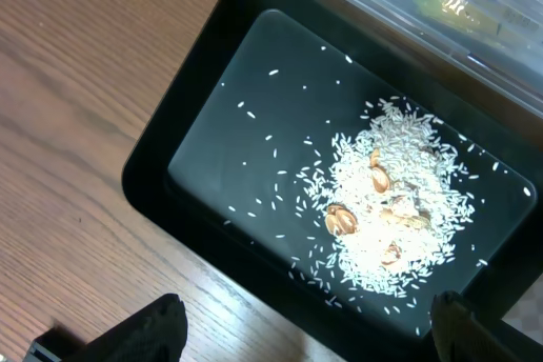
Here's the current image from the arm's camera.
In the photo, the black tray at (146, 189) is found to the left of the gripper.
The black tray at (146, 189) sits 0.265 m from the camera.
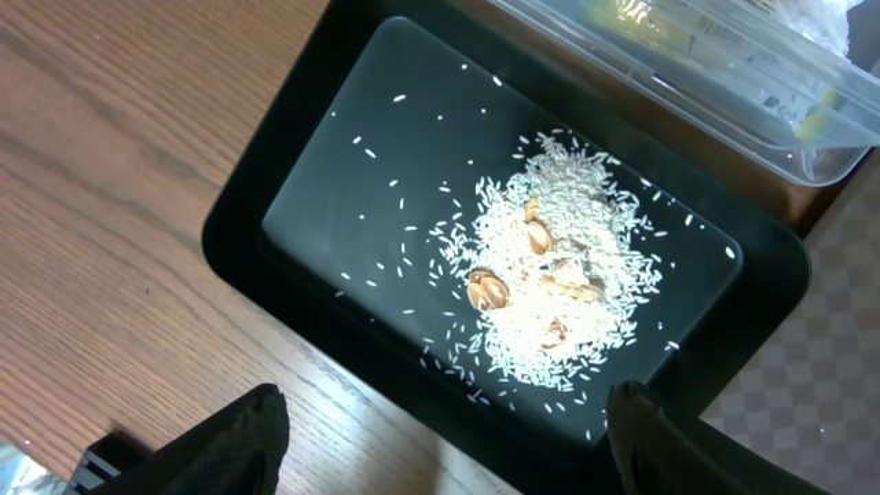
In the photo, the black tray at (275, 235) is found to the left of the gripper.
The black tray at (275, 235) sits 0.282 m from the camera.
